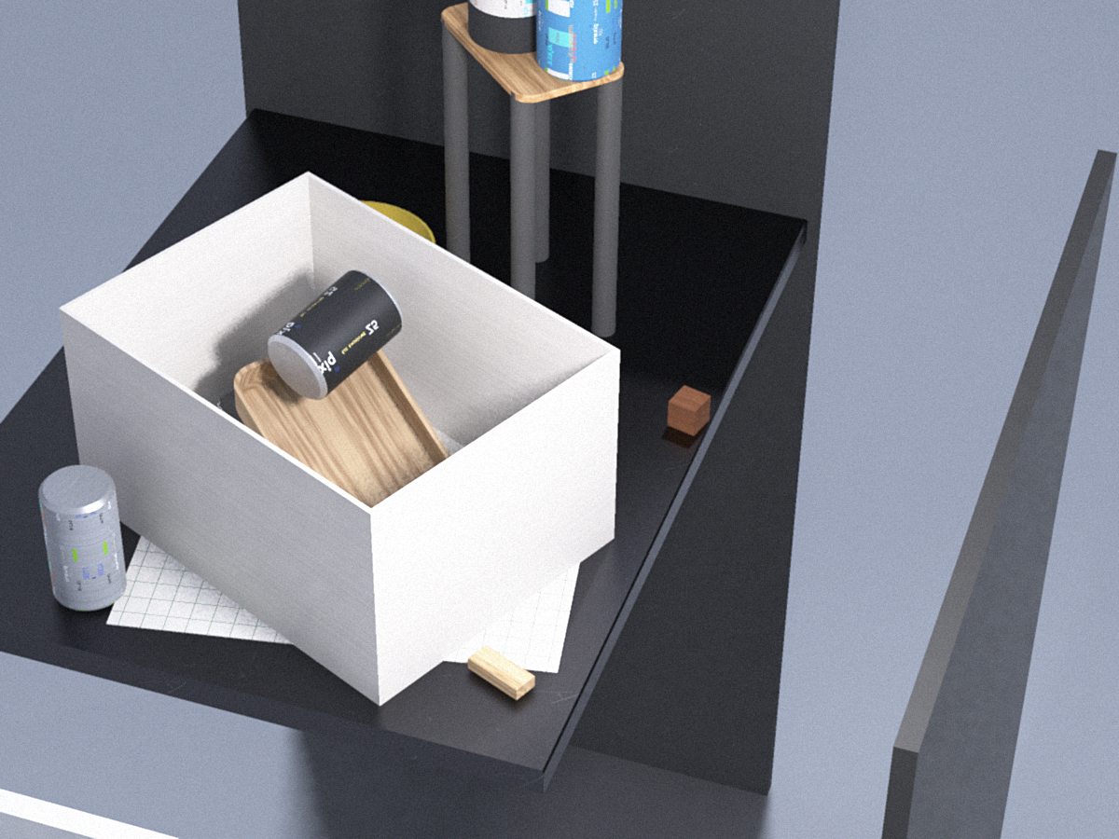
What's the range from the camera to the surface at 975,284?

Roughly 4.30 metres.

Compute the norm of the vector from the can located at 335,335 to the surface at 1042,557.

Roughly 0.94 metres.

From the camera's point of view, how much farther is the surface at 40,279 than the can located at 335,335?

Roughly 1.87 metres.

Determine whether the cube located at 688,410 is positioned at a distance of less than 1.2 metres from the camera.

No.

